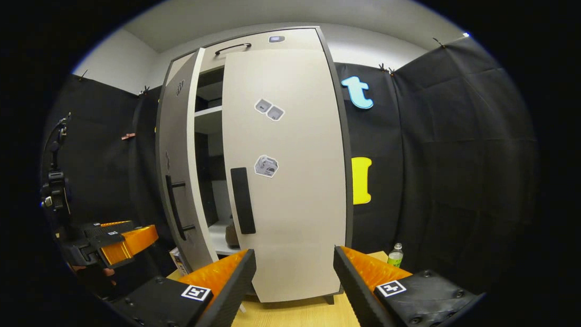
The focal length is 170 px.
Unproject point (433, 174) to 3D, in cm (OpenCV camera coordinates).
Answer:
(80.7, 4.7, 70.4)

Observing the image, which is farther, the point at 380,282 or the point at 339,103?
the point at 339,103

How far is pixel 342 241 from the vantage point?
362 millimetres

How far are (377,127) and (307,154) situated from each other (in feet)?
2.80

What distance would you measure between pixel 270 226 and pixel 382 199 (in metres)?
0.91

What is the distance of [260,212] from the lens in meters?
0.33

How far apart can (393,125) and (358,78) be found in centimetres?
43.5

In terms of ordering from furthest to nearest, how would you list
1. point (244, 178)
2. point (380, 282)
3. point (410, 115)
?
point (410, 115)
point (244, 178)
point (380, 282)

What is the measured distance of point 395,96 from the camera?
38.62 inches

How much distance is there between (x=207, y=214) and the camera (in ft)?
2.02

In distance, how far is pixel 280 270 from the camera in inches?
13.34

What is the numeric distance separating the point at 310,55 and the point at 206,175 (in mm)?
631

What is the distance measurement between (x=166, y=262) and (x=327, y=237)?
92.0 centimetres

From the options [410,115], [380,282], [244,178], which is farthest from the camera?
[410,115]

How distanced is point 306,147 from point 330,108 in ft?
0.39

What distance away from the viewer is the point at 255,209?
332mm

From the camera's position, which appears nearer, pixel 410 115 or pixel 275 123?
pixel 275 123

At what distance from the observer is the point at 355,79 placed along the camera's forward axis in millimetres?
978

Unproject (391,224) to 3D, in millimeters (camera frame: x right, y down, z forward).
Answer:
(719, 470, 969)

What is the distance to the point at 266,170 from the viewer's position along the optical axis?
335mm

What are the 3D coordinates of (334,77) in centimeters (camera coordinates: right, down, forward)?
(10.7, -24.0, 35.9)

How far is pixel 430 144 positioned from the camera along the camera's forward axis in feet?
2.36

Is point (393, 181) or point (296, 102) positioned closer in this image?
point (296, 102)
